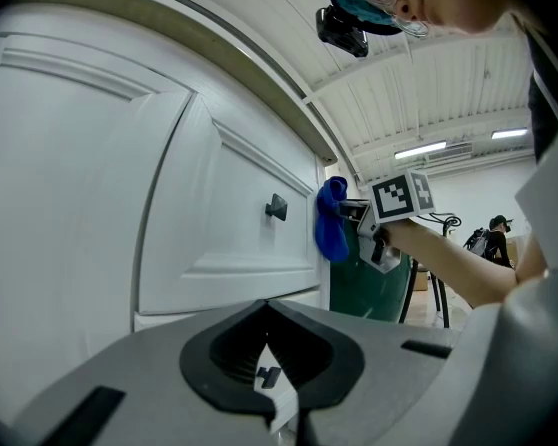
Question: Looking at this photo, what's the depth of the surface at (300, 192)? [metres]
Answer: roughly 0.284 m

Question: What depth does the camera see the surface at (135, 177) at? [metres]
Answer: roughly 0.082 m

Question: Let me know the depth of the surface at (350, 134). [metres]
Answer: roughly 2.896 m

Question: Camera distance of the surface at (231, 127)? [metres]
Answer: roughly 0.165 m

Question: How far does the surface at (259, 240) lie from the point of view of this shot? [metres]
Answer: roughly 0.184 m

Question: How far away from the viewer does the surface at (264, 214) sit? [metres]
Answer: roughly 0.199 m

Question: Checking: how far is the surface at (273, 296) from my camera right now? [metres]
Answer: roughly 0.179 m

